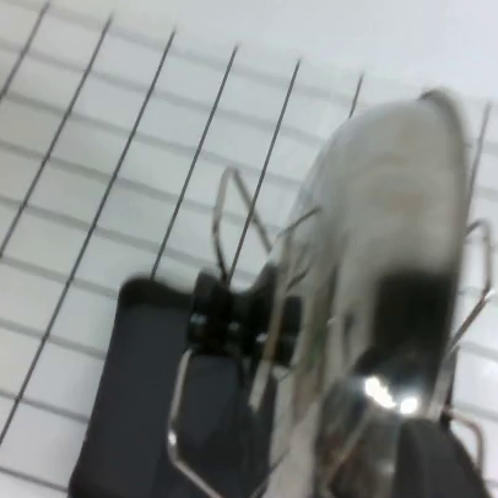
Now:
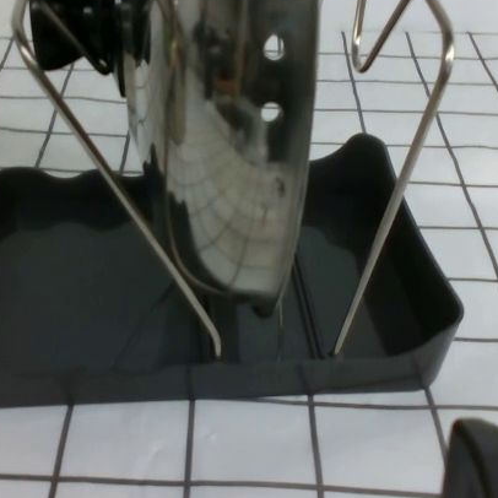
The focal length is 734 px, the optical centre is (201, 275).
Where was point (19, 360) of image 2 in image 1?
[121, 477]
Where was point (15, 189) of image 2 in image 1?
[143, 291]
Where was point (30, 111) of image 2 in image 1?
[167, 164]
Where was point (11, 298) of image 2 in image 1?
[123, 409]
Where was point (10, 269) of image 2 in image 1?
[127, 375]
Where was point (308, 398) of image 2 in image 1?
out of view
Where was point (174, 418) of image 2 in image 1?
out of view
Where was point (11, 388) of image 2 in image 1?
out of view
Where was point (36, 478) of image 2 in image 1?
out of view
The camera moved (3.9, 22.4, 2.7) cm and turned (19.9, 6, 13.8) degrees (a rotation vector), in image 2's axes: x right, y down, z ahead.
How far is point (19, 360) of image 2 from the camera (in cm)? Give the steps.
In image 1: (121, 477)
Lens distortion: small
Corrected for the turn = (121, 477) rotated by (-19.9, -6, -13.8) degrees = (116, 826)
Disparity in y = 826 - 360 = 466 px
Pixels from centre = 826 - 275 = 551 px
Depth = (focal length × move down - pixels from centre × move ahead) / disparity = (734 × 22.4 - 551 × 2.7) / 466 = (16441.6 - 1487.7) / 466 = 14953.9 / 466 = 32.1 cm
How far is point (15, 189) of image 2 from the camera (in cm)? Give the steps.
In image 1: (143, 291)
Lens distortion: small
Corrected for the turn = (143, 291) rotated by (-19.9, -6, -13.8) degrees = (96, 584)
Disparity in y = 584 - 189 = 395 px
Pixels from centre = 584 - 275 = 309 px
Depth = (focal length × move down - pixels from centre × move ahead) / disparity = (734 × 22.4 - 309 × 2.7) / 395 = (16441.6 - 834.3) / 395 = 15607.3 / 395 = 39.5 cm
